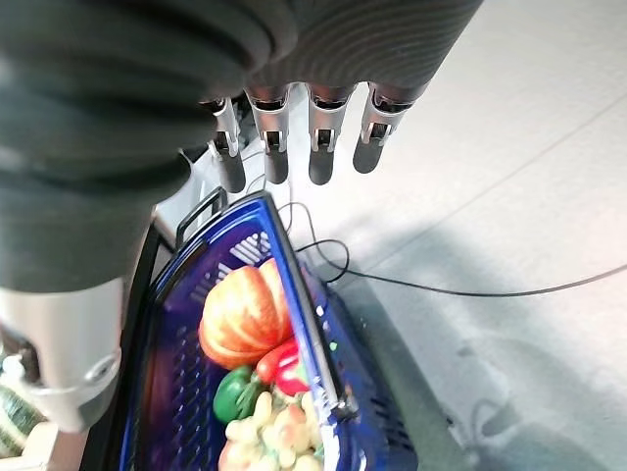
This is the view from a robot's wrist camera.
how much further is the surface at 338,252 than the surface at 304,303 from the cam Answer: 56.2 cm
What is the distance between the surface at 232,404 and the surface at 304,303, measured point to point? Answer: 27.6 cm
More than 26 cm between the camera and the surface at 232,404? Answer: Yes
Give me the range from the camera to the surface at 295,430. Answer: 39.1 cm
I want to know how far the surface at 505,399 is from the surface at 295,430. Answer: 35.6 cm
